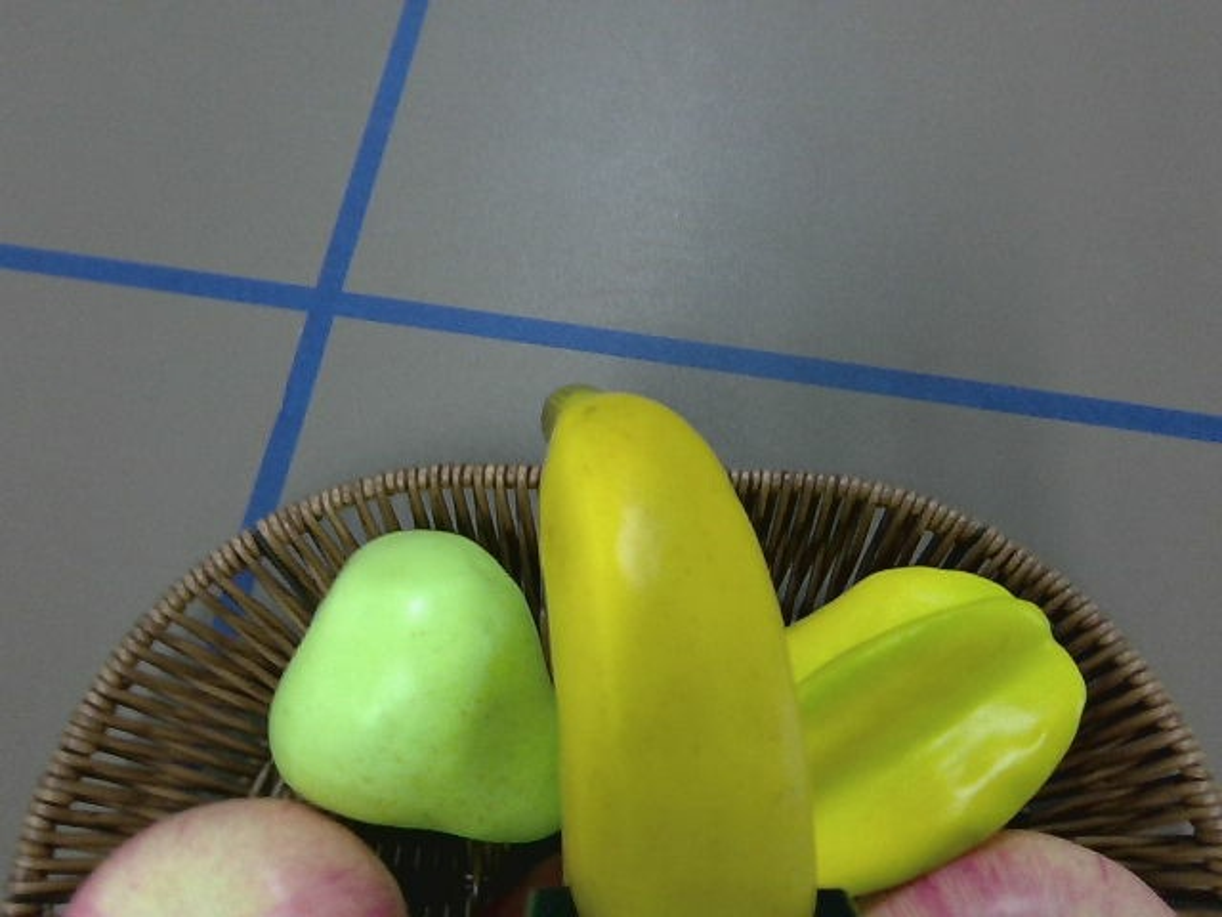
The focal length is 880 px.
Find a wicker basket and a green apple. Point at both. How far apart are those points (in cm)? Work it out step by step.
Wicker basket: pixel (163, 736), depth ~ 25.2 cm
Green apple: pixel (413, 705), depth ~ 21.2 cm
Difference across the image ~ 8.3 cm
Depth difference = 25.2 - 21.2 = 4.0 cm
Total distance = sqrt(difference across the image**2 + depth difference**2) = sqrt(8.3**2 + 4.0**2) = 9.2 cm
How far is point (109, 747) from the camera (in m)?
0.243
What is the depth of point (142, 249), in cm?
34.0
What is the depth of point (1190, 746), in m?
0.233
